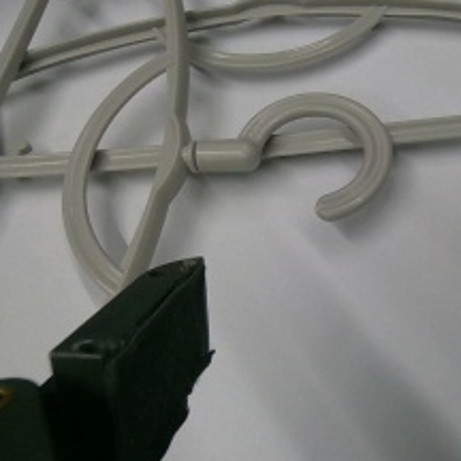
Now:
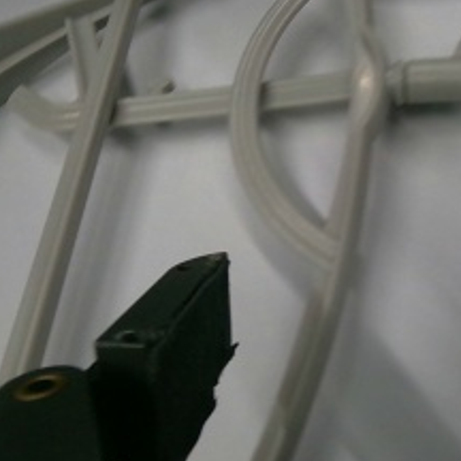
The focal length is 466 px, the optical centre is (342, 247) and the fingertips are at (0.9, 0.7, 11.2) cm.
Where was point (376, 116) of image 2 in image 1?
[169, 182]
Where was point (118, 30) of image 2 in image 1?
out of view
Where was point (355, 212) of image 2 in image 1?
[144, 256]
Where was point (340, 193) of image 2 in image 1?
[137, 242]
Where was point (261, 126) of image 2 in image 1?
[96, 184]
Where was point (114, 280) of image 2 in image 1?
out of view
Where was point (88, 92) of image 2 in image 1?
out of view
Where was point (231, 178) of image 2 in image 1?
[61, 225]
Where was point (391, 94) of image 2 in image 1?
[186, 165]
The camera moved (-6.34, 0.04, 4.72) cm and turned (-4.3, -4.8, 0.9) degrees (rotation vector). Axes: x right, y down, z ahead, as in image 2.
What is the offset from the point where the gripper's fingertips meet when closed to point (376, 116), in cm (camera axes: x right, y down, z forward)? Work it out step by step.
Same point in image 1: (169, 182)
Lens distortion: small
Corrected for the turn = (169, 182) rotated by (4.3, 4.8, -0.9) degrees = (209, 151)
Shift in x = 209 - 376 = -167 px
Pixels from centre = 209 - 342 = -133 px
Depth = (focal length × move right - pixels from centre × move ahead) / shift = (466 × (-6.34) - (-133) × 4.72) / (-167) = (-2954.44 - (-627.76)) / (-167) = -2326.68 / (-167) = 13.9 cm
Right of the camera = (x - centre x) × depth / focal length = (376 - 342) × 13.9 / 466 = 1.0 cm
Down from the camera = (y - centre y) × depth / focal length = (116 - 247) × 13.9 / 466 = -3.9 cm
From the fingertips = (right, down, depth) - fingertips = (1.0, -3.9, 13.9) - (0.9, 0.7, 11.2) = (0.1, -4.6, 2.7) cm
If I closed now, would that point be between the fingertips? no
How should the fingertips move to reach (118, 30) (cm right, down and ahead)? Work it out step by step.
Same point in image 1: out of view, so can't triangulate
Estimated depth ≈ 17.6 cm
Right of the camera ≈ -8.6 cm
Down from the camera ≈ -8.3 cm
From the fingertips = (right, down, depth) - fingertips = (-8.6, -8.3, 17.6) - (0.9, 0.7, 11.2) = (-9.5, -9.0, 6.4) cm
If I closed now, would that point be between the fingertips? no
